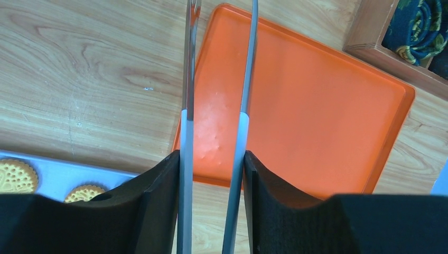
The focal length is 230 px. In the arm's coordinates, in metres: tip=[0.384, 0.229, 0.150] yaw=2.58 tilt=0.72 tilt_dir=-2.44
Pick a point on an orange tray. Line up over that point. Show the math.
Orange tray: at (316, 111)
Going straight down, the gripper lands at: (190, 122)
Offset right in the picture: about 0.173 m
Offset up in the picture: about 0.007 m
Picture right, in the arm's axes = (cos(yaw), sin(yaw)) = (cos(2.58), sin(2.58)) = (-0.846, 0.533)
Picture up, in the arm's axes = (-sin(yaw), cos(yaw)) = (-0.533, -0.846)
Move = offset right * picture right + offset up * picture up = 0.173 * (-0.846, 0.533) + 0.007 * (-0.533, -0.846) = (-0.150, 0.086) m
New position = tip + move = (0.384, 0.229) + (-0.150, 0.086) = (0.234, 0.315) m
Distance to move = sqrt((-0.150)^2 + 0.086^2) = 0.173 m
Lined up already (within 0.02 m)? 0.173 >= 0.02, so no
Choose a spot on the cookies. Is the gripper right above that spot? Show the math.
Cookies: at (13, 175)
Going straight down, the gripper lands at: (190, 122)
Offset right in the picture: about -0.176 m
Offset up in the picture: about -0.043 m
Picture right, in the arm's axes = (cos(yaw), sin(yaw)) = (cos(2.58), sin(2.58)) = (-0.846, 0.533)
Picture up, in the arm's axes = (-sin(yaw), cos(yaw)) = (-0.533, -0.846)
Move = offset right * picture right + offset up * picture up = -0.176 * (-0.846, 0.533) + (-0.043) * (-0.533, -0.846) = (0.172, -0.057) m
New position = tip + move = (0.384, 0.229) + (0.172, -0.057) = (0.556, 0.172) m
Distance to move = sqrt(0.172^2 + (-0.057)^2) = 0.181 m
Lined up (within 0.02 m)? 0.181 >= 0.02, so no
